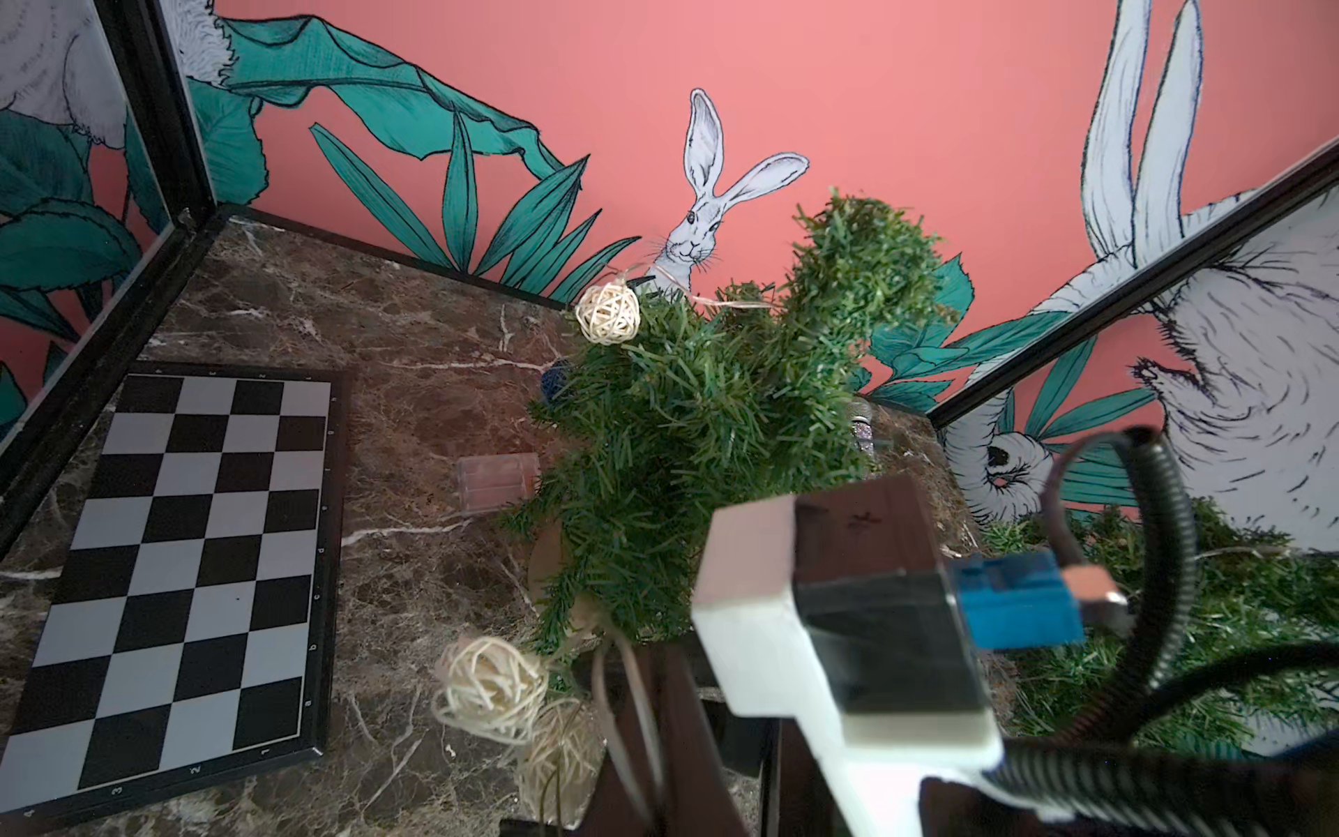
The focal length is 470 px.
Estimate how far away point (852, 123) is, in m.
0.525
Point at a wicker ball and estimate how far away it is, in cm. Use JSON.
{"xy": [607, 306], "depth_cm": 23.1}
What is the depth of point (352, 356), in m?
0.471
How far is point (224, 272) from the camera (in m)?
0.455
